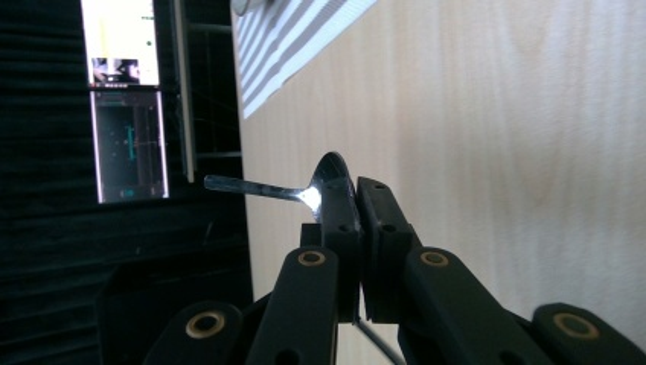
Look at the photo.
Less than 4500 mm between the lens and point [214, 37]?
yes
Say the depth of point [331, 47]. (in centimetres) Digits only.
21.7
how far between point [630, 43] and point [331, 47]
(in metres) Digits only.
0.165
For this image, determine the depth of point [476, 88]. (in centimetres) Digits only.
11.5
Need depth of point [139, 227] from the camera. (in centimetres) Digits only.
203.8
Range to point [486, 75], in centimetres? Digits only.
11.0
